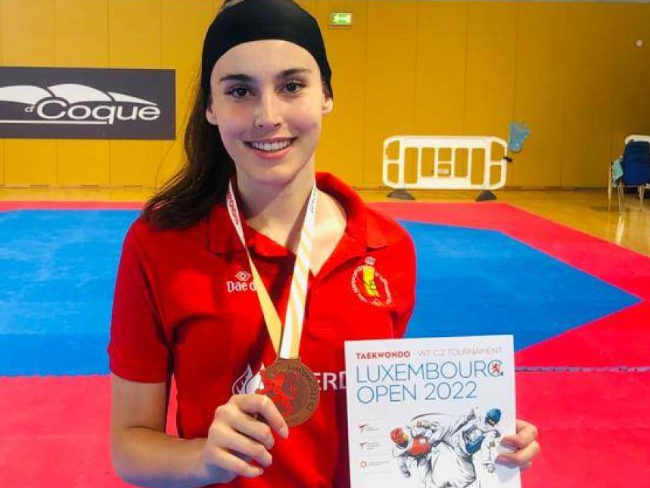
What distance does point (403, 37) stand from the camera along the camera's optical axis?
1726 centimetres

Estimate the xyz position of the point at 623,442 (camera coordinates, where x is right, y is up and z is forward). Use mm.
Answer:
(1449, -962, 4552)

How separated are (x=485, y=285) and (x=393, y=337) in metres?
6.54

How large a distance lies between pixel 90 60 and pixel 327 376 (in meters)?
15.9

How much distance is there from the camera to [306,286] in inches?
68.3

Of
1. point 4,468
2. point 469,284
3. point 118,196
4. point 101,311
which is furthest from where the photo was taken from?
point 118,196

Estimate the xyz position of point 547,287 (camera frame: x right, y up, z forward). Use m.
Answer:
(1.98, -0.39, 8.34)

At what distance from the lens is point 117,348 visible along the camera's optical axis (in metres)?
1.80

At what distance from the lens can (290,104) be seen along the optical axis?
5.76 ft

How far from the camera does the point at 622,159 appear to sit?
47.5 ft

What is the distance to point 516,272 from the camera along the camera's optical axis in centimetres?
905

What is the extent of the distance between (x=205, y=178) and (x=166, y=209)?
151 mm

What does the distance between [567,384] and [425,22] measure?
42.0ft

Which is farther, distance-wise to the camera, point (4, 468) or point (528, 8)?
point (528, 8)

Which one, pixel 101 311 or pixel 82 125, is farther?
pixel 82 125

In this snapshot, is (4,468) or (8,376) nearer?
(4,468)

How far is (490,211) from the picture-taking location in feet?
46.6

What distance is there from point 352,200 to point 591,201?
14630 mm

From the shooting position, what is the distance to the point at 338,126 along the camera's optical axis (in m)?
17.3

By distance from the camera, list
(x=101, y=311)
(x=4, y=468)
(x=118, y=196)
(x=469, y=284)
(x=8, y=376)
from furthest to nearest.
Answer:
(x=118, y=196) > (x=469, y=284) > (x=101, y=311) > (x=8, y=376) > (x=4, y=468)

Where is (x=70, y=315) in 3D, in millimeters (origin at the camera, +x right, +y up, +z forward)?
(-1920, -539, 6919)

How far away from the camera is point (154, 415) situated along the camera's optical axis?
1.82 metres

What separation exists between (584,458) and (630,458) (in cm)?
22
